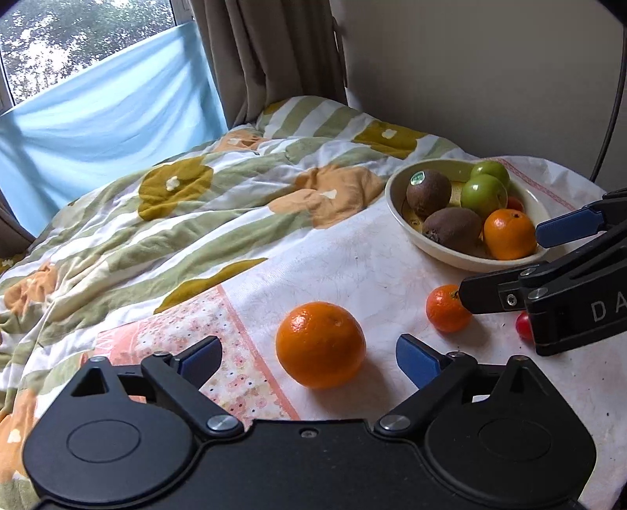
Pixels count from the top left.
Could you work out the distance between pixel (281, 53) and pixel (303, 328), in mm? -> Best guess: 1225 mm.
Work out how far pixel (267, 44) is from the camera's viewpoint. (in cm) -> It's 89.3 cm away.
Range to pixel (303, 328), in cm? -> 18.2 cm.
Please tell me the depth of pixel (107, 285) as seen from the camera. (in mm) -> Estimated at 584 mm.
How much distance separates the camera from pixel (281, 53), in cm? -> Estimated at 96.0 cm.
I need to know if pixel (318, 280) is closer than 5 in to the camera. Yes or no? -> no
